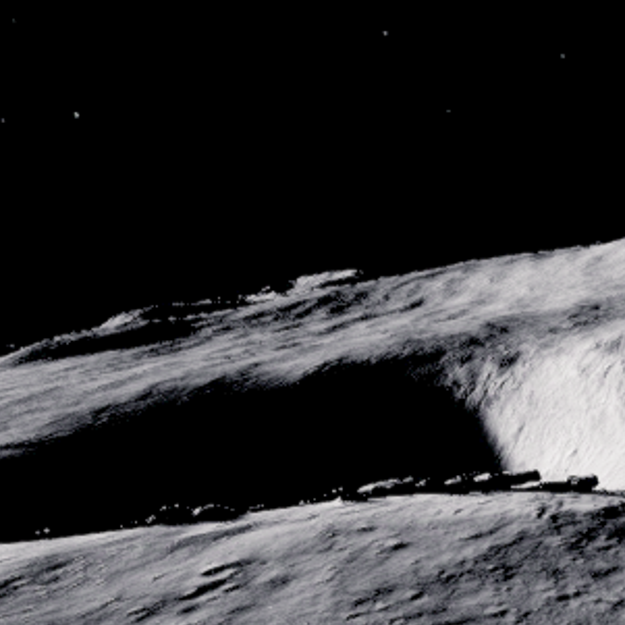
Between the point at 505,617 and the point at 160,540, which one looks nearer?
the point at 505,617

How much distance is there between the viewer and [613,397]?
7370cm

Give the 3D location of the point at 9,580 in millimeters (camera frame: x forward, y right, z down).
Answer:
(16920, -8050, 7132)

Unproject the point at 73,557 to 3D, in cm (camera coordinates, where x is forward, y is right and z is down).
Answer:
(1804, -673, 691)

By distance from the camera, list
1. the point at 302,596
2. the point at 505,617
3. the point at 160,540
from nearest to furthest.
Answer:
1. the point at 505,617
2. the point at 302,596
3. the point at 160,540

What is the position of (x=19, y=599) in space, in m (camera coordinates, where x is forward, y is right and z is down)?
(15.50, -7.12, 6.98)

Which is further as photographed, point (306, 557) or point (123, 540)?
point (123, 540)

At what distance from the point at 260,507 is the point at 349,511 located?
4696 mm

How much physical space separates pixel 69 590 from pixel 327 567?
20.7 ft

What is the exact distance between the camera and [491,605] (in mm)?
12438

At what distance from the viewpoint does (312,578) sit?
1434 cm

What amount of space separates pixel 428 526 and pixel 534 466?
61897mm

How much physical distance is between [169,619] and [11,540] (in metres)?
63.8

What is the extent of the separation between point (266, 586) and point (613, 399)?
222 ft

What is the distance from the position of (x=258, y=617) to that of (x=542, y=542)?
6.65 metres

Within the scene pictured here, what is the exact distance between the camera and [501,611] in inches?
479

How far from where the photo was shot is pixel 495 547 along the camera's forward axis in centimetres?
1519

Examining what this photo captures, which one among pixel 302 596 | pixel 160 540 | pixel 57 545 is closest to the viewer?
pixel 302 596

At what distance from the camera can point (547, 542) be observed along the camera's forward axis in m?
15.2

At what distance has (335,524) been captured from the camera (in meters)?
17.7

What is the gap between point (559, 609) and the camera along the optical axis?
12092 millimetres

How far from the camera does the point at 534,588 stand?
42.6 ft

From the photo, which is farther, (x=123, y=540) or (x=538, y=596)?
(x=123, y=540)
